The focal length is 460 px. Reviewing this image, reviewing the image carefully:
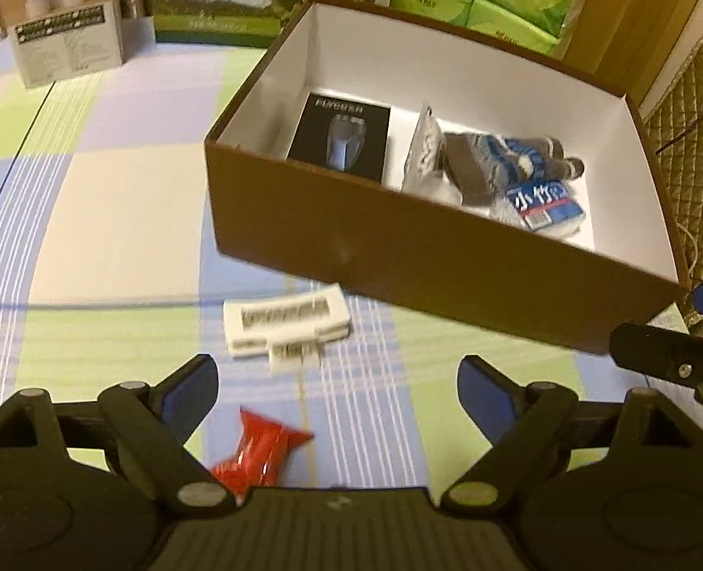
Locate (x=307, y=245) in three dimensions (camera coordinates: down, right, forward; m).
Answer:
(-0.027, -0.031, 0.320)

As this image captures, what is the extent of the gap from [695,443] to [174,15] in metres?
0.602

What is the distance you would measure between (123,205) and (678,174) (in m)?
0.930

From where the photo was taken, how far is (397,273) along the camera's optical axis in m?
0.321

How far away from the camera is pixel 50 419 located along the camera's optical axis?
0.078m

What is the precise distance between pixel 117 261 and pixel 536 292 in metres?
0.318

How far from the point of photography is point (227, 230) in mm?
326

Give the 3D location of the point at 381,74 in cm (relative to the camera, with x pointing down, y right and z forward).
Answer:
(-21.9, 3.2, 45.0)

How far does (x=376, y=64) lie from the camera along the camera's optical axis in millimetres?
441

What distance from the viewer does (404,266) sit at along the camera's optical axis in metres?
0.313

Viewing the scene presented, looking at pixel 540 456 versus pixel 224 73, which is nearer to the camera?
pixel 540 456

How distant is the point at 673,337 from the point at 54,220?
0.439 meters

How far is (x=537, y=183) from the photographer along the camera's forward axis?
0.408m

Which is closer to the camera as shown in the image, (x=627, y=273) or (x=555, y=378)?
(x=627, y=273)

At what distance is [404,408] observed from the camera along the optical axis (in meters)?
0.317

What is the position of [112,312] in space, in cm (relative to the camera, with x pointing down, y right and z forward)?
(2.3, -18.0, 31.7)

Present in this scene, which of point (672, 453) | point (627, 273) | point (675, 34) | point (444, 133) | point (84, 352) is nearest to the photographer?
point (672, 453)

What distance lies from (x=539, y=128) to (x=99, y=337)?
1.537 feet

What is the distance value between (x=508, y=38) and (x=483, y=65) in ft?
0.592

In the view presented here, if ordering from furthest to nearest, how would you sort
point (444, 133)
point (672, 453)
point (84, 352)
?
point (444, 133) → point (84, 352) → point (672, 453)

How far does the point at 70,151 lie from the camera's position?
1.272ft

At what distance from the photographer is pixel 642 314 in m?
0.296
